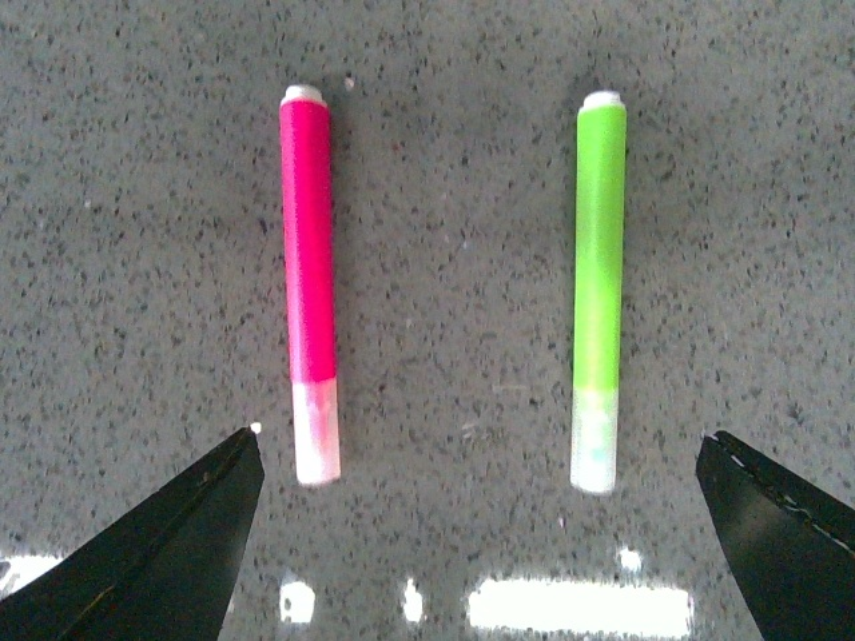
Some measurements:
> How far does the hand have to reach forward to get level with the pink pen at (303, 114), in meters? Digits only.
0.105
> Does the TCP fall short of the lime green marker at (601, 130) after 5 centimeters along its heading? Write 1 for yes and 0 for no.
1
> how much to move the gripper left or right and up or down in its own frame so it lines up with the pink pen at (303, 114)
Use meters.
left 0.048 / up 0.044
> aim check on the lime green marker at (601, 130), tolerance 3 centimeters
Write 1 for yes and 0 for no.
0
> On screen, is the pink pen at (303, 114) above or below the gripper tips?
above
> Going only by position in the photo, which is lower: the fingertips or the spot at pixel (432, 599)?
the spot at pixel (432, 599)
